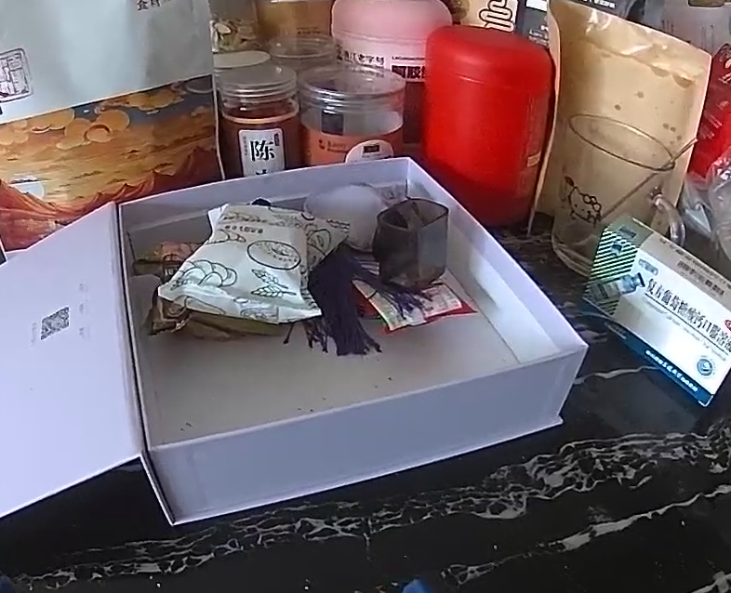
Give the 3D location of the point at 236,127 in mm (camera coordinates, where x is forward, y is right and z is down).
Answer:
(418, -91, -131)

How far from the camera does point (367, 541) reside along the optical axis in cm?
25.3

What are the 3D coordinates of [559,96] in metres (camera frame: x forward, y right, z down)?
(0.428, 0.164, -0.165)

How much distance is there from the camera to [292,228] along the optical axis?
31.8 cm

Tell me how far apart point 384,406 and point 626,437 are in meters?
0.17

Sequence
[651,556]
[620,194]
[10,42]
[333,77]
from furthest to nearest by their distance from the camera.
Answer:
[333,77], [620,194], [10,42], [651,556]

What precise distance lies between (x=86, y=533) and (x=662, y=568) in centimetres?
30.3

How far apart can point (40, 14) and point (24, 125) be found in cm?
8.0

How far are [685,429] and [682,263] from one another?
105 mm

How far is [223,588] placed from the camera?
0.738ft

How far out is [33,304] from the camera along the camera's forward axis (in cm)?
30.3

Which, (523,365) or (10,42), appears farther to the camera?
(10,42)

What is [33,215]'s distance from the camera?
1.213ft

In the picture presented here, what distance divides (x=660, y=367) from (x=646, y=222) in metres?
0.10

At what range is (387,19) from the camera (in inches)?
17.53

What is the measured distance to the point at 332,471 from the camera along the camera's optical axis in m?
0.27

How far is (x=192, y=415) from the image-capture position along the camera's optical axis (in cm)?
29.8

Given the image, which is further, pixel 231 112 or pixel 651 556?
pixel 231 112

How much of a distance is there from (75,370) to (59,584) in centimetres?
10.7

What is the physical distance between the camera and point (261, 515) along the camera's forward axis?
0.26 metres

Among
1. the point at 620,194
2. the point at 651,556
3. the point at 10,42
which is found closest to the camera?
the point at 651,556

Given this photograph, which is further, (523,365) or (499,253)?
(499,253)

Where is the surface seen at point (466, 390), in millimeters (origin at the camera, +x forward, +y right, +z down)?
(263, 48, 42)
